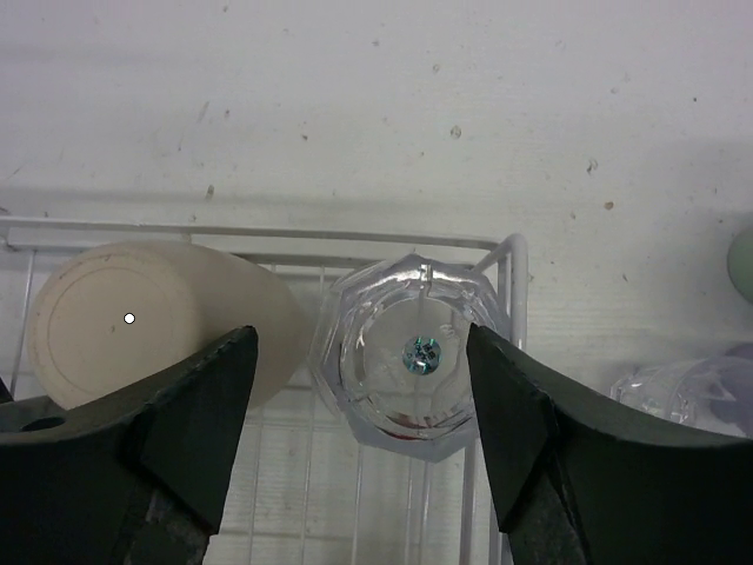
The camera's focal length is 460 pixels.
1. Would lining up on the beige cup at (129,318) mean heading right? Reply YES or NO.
NO
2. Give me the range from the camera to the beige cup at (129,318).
Roughly 12.9 cm from the viewpoint.
